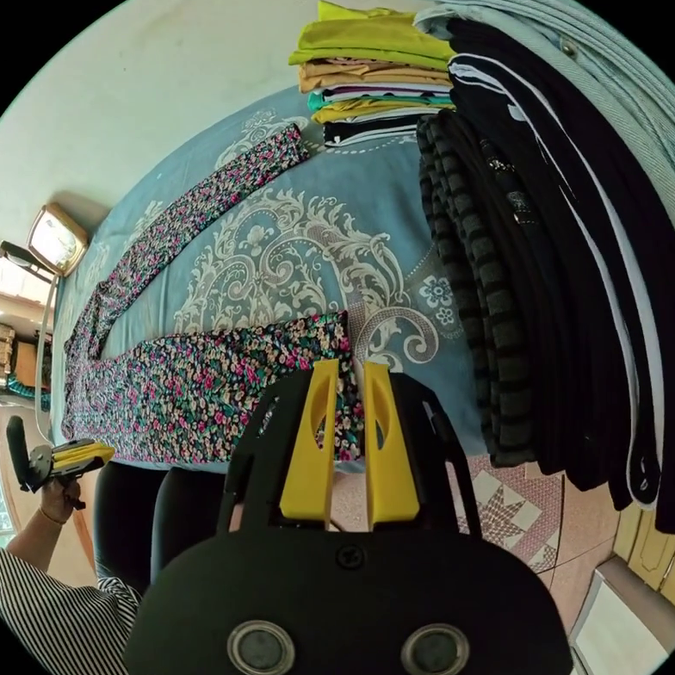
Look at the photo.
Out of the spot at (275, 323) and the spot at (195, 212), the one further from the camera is the spot at (195, 212).
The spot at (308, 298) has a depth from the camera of 33.5 centimeters.
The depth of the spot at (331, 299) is 32.3 centimeters.
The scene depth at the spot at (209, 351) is 36.1 centimeters.
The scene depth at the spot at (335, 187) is 37.5 centimeters.
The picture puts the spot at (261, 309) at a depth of 35.3 centimeters.
